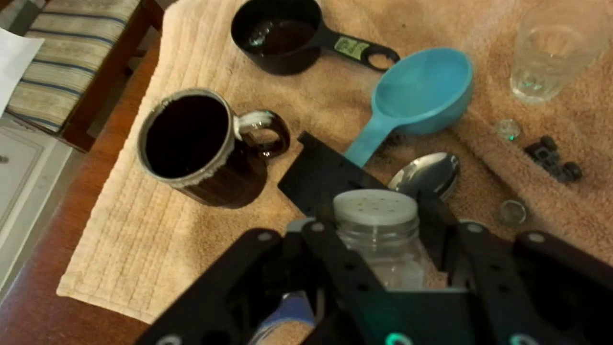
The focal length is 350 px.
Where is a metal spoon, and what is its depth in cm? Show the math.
Pixel: (431, 173)
Opposite edges: (397, 172), (457, 177)
Span in the image = √((457 - 397)² + (177 - 172)²) = 60 px
Actual span ≈ 4.3 cm
Depth = focal length × actual span / span in the image = 350 × 4.3 / 60 = 25.1 cm
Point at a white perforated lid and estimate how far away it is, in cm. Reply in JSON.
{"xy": [373, 207], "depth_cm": 15.8}
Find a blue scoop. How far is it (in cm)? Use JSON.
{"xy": [422, 94], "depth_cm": 26.2}
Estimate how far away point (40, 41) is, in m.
1.084
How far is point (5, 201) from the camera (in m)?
1.300
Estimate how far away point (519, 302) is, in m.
0.082
